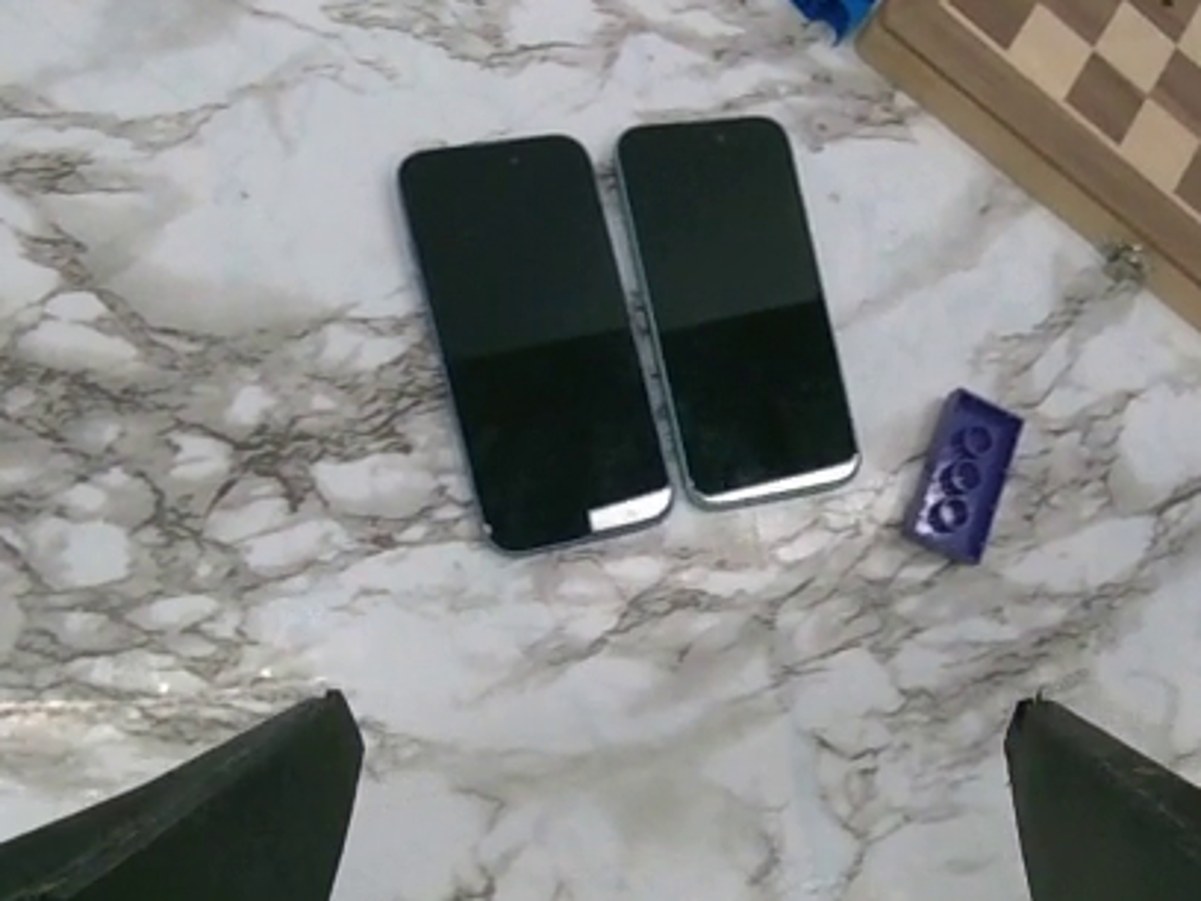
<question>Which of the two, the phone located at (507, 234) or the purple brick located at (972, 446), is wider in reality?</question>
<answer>the phone</answer>
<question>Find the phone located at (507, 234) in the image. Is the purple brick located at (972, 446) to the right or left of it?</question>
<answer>right</answer>
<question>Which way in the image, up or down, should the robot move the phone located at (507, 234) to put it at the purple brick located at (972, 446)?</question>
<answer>down</answer>
